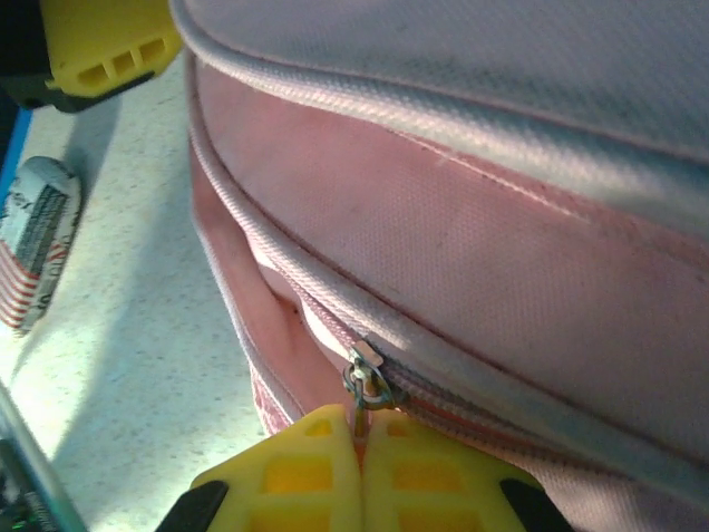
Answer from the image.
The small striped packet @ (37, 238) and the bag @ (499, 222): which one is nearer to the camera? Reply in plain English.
Of the small striped packet @ (37, 238) and the bag @ (499, 222), the lower depth value goes to the bag.
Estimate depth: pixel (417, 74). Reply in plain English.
Pixel (417, 74) lies at roughly 6.5 centimetres from the camera.
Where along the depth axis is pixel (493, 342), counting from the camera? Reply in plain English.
Pixel (493, 342) appears at a camera distance of 7.2 centimetres.
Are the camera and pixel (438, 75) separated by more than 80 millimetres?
No
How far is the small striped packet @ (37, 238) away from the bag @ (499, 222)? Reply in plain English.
The distance separating the small striped packet @ (37, 238) and the bag @ (499, 222) is roughly 38.5 centimetres.
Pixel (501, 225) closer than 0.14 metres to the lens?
Yes
